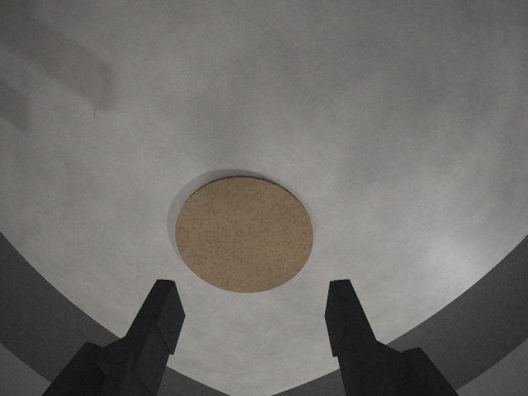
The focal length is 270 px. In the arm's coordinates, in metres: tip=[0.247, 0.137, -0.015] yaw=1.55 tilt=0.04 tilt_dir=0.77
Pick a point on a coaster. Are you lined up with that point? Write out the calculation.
Coaster: at (244, 234)
Where the gripper would land: (254, 224)
Gap right in the image ≈ -0.008 m
Gap up in the image ≈ -0.008 m
Image right, in the arm's axes = (cos(yaw), sin(yaw)) = (cos(1.55), sin(1.55)) = (0.021, 1.000)
Image up, in the arm's axes = (-sin(yaw), cos(yaw)) = (-1.000, 0.021)
Move = gap right * image right + gap up * image up = -0.008 * (0.021, 1.000) + (-0.008) * (-1.000, 0.021) = (0.008, -0.008) m
Target = tip + move = (0.247, 0.137) + (0.008, -0.008) = (0.255, 0.129) m
Length of the move = sqrt(0.008^2 + (-0.008)^2) = 0.011 m
Lined up (within 0.02 m)? 0.011 < 0.02, so yes
